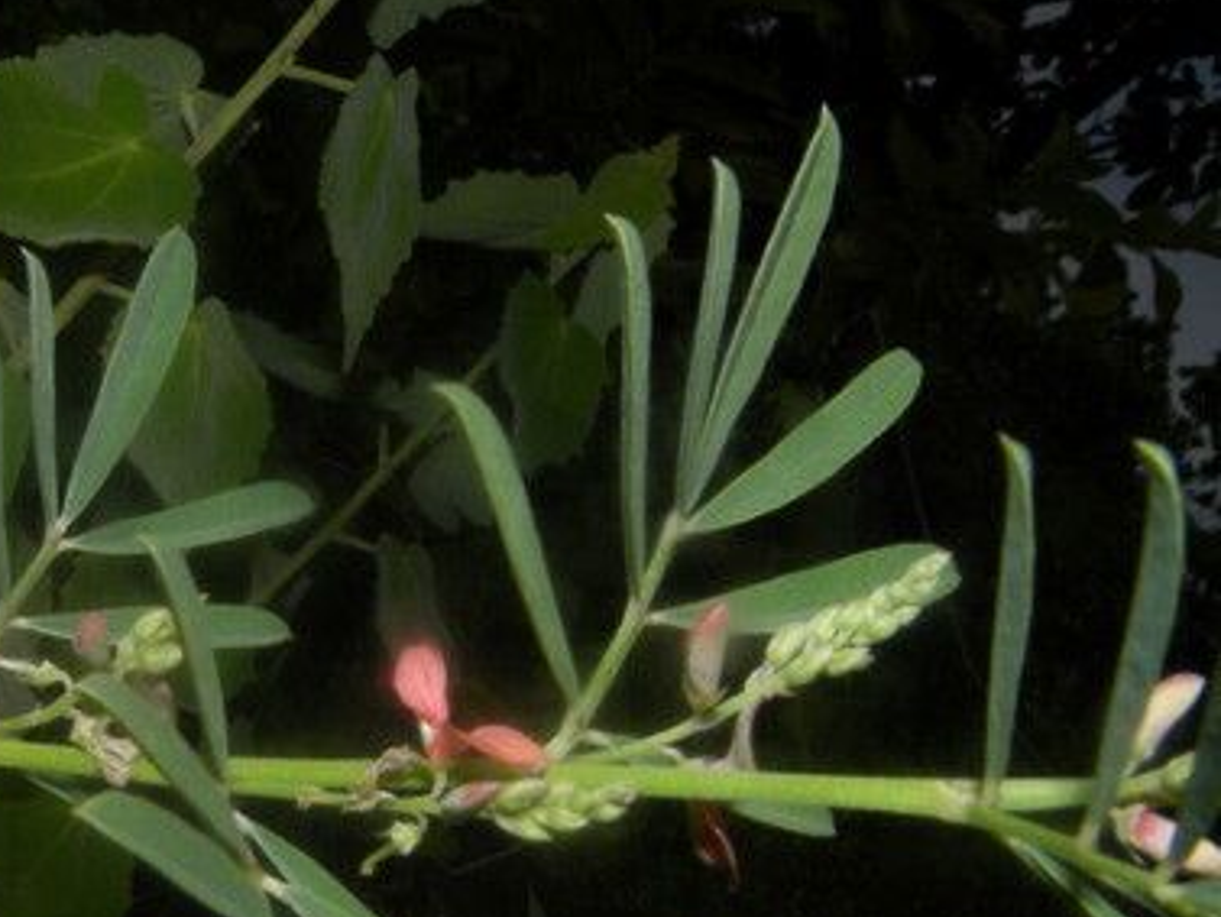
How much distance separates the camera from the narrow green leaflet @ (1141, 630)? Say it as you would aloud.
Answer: Sixteen centimetres.
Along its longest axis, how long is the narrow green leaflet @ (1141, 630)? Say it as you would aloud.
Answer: Two centimetres.
